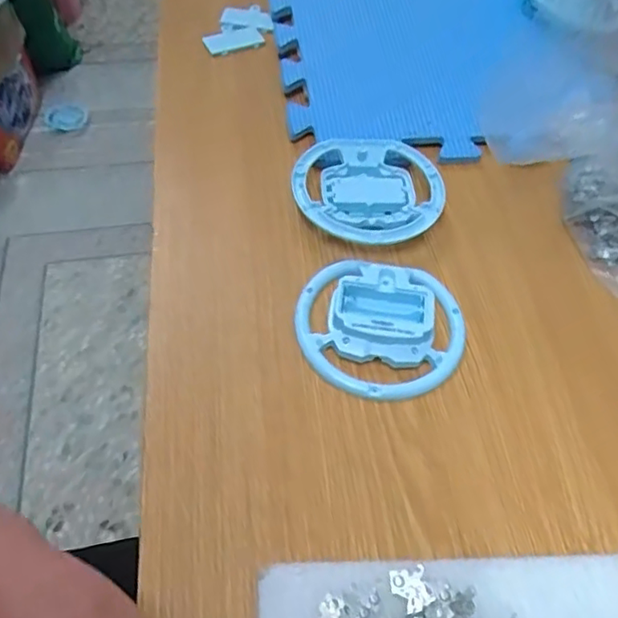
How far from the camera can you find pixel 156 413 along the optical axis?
0.356m

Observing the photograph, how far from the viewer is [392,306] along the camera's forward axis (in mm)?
385

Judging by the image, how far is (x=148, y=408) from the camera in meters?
0.360

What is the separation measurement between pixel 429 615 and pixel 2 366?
1242 millimetres

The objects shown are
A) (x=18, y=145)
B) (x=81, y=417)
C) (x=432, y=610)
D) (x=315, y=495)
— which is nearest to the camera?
(x=432, y=610)

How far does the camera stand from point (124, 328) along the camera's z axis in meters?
1.358

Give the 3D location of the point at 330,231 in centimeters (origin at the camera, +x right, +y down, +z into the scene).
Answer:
(1.4, -5.3, 42.1)

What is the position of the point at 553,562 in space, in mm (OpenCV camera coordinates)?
(120, 125, 305)

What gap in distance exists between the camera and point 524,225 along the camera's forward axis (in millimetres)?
462

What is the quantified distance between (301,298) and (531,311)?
15.1cm

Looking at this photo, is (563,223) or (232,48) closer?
(563,223)

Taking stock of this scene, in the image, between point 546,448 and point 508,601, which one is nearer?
point 508,601

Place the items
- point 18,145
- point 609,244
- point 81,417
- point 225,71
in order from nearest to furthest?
1. point 609,244
2. point 225,71
3. point 81,417
4. point 18,145

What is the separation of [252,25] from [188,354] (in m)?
0.383

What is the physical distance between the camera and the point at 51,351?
1.323m

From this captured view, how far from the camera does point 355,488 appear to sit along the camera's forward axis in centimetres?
32.7

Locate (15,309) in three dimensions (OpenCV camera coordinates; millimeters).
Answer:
(-691, 1, 1457)

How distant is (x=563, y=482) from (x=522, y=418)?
4.1 cm

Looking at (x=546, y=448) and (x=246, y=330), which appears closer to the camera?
(x=546, y=448)

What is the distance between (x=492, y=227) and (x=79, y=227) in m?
1.404

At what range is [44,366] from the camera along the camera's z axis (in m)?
1.316

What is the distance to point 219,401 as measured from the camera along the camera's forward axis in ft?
1.170

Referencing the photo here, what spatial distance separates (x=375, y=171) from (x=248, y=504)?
268 millimetres
